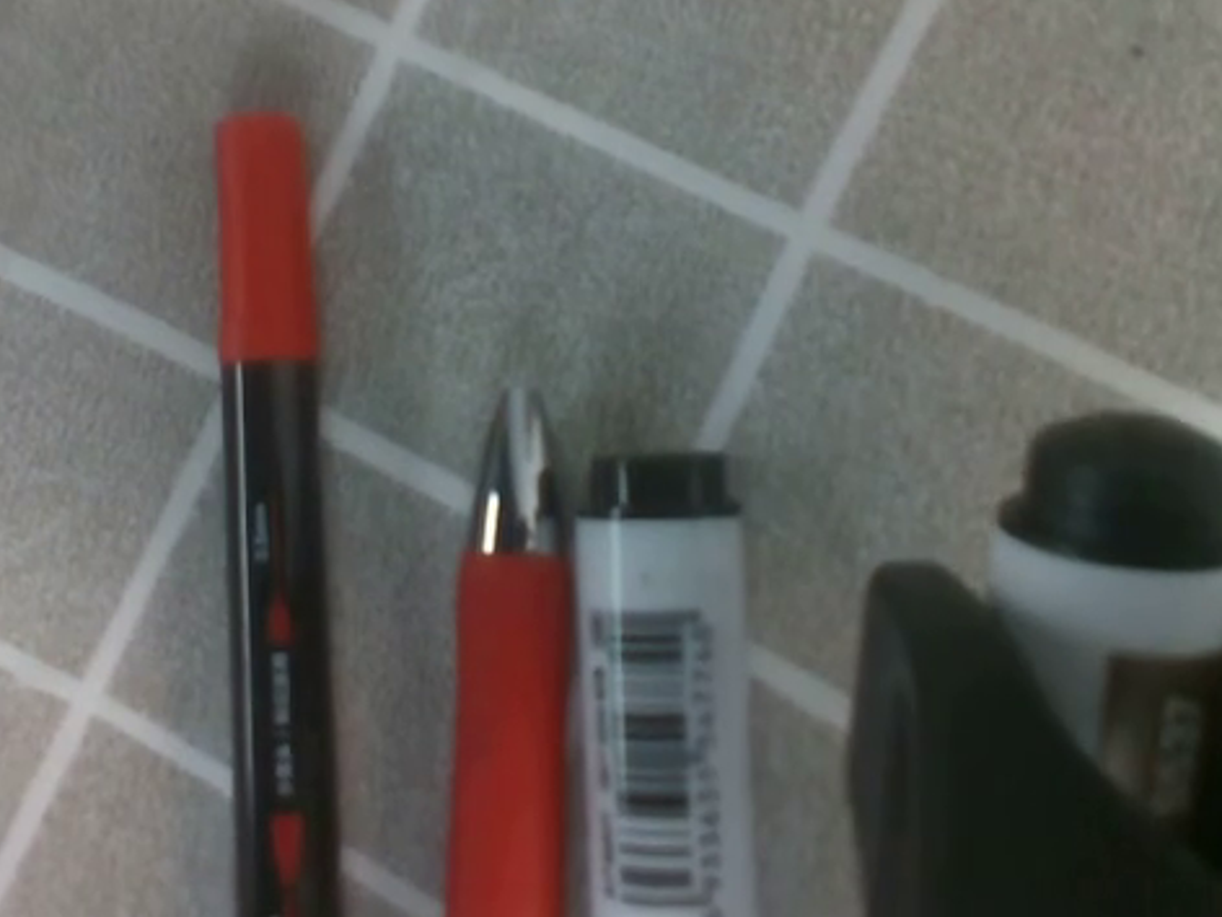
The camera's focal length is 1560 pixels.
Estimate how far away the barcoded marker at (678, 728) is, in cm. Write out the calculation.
Actual size ≈ 1.5 cm
Endpoints: (581, 731), (747, 726)
Apparent size = √((747 - 581)² + (731 - 726)²) = 166 px
Depth = focal length · actual size / apparent size = 1560 · 1.5 / 166 = 14.1 cm
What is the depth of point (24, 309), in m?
0.178
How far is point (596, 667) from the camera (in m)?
0.145
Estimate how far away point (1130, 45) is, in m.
0.147
